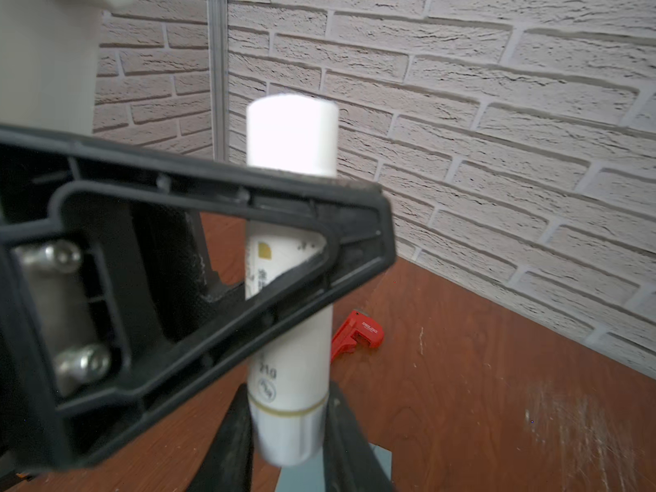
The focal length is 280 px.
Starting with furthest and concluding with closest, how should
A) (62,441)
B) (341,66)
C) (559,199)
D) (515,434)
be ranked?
(341,66)
(559,199)
(515,434)
(62,441)

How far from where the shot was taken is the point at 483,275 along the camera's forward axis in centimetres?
61.1

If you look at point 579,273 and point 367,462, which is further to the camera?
point 579,273

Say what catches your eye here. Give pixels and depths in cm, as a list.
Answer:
- white glue stick (292, 127): 6.1 cm

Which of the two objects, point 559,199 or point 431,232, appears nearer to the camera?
point 559,199

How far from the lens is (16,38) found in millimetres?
58

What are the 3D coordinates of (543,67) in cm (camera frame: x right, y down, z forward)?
(30.9, -24.5, 44.9)

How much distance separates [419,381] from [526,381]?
0.167 metres

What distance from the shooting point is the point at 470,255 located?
1.998 ft

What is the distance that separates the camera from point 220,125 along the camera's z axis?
0.760 meters

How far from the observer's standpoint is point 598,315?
21.68 inches

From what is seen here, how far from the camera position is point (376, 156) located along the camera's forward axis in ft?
2.019

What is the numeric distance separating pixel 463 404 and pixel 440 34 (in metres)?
0.529

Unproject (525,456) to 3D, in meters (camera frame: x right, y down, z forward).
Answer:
(0.228, 0.232, 0.370)

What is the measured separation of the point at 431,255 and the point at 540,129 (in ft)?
0.888

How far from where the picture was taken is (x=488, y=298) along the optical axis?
2.038ft

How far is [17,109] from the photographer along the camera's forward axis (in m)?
0.063

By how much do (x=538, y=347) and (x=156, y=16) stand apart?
92.3cm
